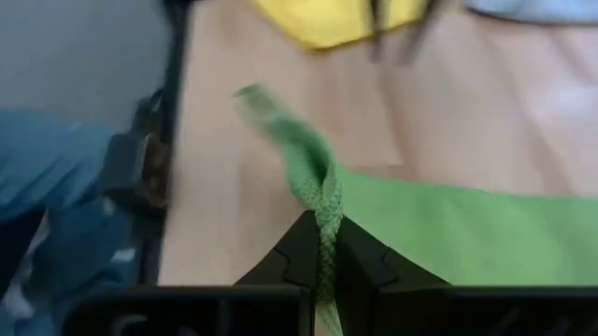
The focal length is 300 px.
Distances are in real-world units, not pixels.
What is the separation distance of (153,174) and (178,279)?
2.99 inches

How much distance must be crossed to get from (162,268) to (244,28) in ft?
0.826

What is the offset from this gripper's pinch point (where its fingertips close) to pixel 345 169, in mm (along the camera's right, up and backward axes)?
(28, 19, -144)

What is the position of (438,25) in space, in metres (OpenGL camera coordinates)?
(0.158, 0.163, -0.339)

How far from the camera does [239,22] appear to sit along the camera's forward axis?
0.329 meters

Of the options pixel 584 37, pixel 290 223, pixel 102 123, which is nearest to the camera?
pixel 290 223

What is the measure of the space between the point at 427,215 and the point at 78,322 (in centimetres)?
23.6

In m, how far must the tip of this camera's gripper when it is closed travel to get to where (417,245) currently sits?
0.141

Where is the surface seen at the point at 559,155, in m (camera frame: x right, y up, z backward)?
(0.232, 0.013, -0.267)

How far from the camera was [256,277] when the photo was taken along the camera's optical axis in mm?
61

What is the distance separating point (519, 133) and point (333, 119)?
173 millimetres

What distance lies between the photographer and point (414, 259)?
0.217 meters

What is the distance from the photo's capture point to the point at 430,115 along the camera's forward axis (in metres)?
0.282

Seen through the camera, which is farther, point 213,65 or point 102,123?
point 213,65

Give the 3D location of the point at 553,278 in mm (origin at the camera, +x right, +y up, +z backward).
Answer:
(183, -79, -216)

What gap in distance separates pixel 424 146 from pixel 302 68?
139mm

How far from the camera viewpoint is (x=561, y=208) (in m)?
0.241

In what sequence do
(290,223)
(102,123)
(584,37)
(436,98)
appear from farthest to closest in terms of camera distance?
1. (584,37)
2. (436,98)
3. (102,123)
4. (290,223)

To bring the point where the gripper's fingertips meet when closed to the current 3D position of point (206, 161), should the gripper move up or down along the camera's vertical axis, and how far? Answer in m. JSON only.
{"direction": "up", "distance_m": 0.025}

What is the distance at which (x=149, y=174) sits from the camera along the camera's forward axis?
8.18 inches

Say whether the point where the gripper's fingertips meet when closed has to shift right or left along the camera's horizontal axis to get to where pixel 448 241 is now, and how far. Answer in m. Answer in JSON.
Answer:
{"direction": "right", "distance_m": 0.101}

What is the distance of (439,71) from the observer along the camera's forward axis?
0.308 meters

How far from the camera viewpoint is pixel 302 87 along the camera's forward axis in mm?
292

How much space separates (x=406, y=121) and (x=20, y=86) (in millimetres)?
359

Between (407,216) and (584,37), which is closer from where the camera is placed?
(407,216)

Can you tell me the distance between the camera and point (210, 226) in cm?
22.8
